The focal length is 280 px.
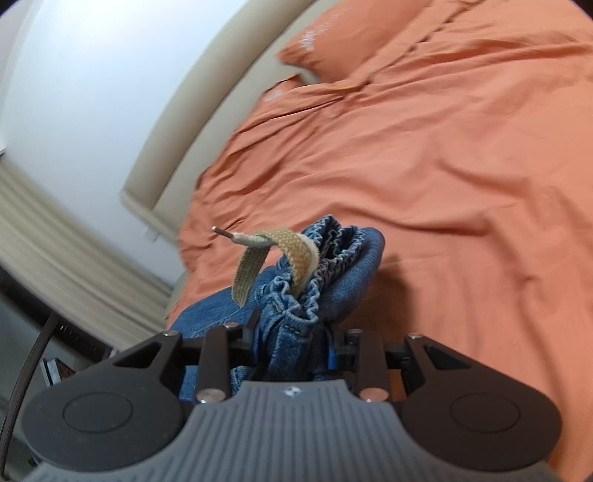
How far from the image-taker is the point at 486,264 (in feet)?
0.704

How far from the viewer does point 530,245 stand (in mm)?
176

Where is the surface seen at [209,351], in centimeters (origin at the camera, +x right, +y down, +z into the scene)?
(-2.7, 3.1, 7.8)

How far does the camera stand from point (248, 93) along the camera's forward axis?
1063 mm

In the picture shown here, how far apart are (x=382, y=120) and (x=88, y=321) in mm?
1647

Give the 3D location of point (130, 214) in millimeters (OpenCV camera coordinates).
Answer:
(-1061, -228, 1539)

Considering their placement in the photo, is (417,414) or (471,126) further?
(471,126)

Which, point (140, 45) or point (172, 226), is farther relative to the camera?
point (172, 226)

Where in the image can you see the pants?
(215, 315)

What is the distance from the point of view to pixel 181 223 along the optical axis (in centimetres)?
143.7

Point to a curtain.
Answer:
(55, 244)

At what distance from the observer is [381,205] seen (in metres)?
0.390

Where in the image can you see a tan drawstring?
(249, 272)

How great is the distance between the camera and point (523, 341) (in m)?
0.151

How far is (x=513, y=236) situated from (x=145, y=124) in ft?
5.135

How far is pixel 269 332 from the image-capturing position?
0.108 metres

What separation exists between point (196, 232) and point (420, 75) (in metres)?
1.029

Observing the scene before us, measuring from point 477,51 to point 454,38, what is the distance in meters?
0.157

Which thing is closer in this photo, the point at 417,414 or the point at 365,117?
the point at 417,414

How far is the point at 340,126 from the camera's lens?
65.9cm
